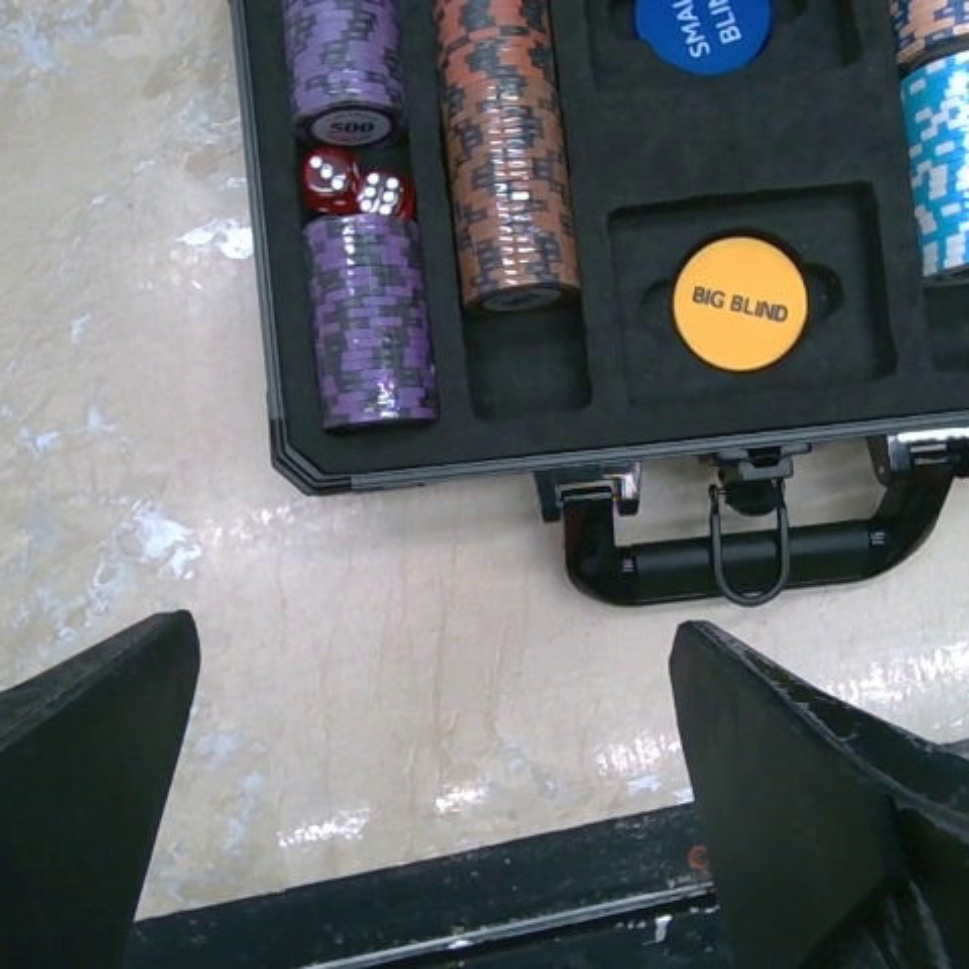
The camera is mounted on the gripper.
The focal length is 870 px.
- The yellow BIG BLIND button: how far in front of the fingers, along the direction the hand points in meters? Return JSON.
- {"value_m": 0.180}
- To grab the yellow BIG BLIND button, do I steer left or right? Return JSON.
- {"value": "right"}
